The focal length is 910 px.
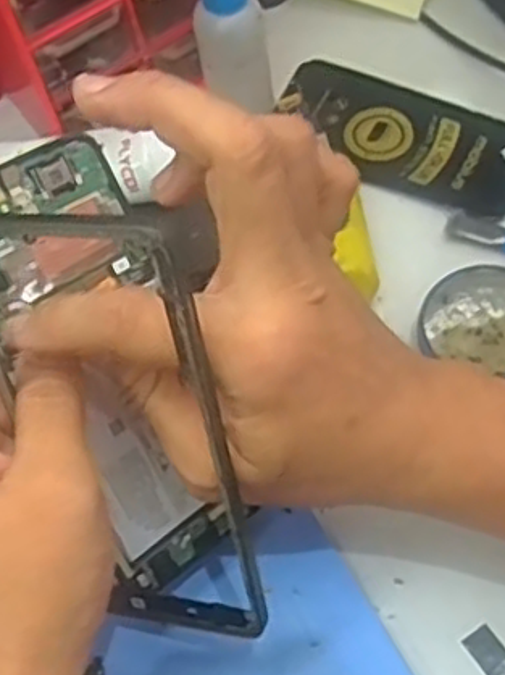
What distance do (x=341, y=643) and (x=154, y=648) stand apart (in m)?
0.077

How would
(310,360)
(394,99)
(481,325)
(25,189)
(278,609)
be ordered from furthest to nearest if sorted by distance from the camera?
(394,99), (481,325), (278,609), (25,189), (310,360)

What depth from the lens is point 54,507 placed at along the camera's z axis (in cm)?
27.1

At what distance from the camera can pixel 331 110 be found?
0.520 m

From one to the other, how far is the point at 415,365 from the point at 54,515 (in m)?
0.134

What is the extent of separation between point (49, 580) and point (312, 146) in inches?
6.12

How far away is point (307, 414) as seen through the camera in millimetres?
283

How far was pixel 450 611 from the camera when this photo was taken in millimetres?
369

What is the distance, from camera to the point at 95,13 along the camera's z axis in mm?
461

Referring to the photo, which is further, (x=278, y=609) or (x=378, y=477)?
(x=278, y=609)

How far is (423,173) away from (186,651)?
273 mm

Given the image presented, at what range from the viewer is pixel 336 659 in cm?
35.8

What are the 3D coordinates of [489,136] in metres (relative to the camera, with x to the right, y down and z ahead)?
(0.129, -0.109, 0.498)

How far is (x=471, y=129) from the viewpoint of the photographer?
0.503 metres

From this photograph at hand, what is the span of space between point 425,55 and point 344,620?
12.93 inches

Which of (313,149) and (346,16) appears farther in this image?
(346,16)

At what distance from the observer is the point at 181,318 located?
26.1 centimetres

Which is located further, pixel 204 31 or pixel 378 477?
pixel 204 31

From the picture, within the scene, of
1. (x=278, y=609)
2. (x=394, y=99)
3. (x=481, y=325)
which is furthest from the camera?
(x=394, y=99)

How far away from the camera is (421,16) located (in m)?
0.544

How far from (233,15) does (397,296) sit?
16.0cm

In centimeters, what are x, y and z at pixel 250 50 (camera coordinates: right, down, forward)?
(0.0, -14.5, 47.8)

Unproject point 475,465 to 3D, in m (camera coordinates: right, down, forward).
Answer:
(0.077, 0.044, 0.307)
